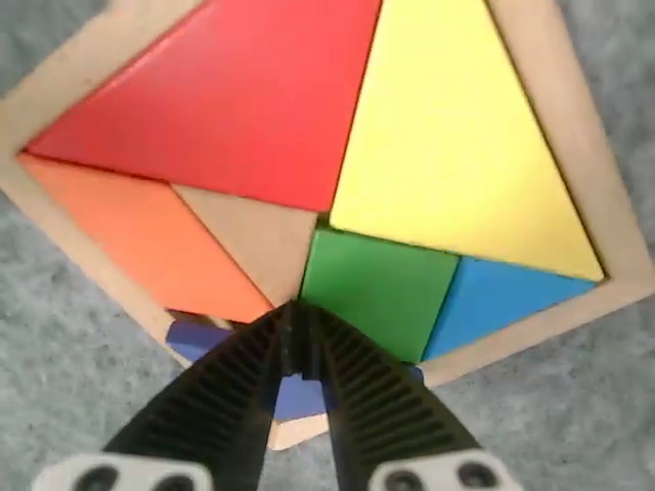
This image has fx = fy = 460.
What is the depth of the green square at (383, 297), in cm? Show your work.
True span ≈ 3.7 cm
Edge pixels: (304, 280), (439, 310)
Apparent span = √((439 − 304)² + (310 − 280)²) = 138 px
Distance from the camera = focal length × true span / apparent span = 460 × 3.7 / 138 = 12.3 cm
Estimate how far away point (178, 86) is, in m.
0.101
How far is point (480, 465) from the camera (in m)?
0.074
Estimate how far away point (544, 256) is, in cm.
11.5
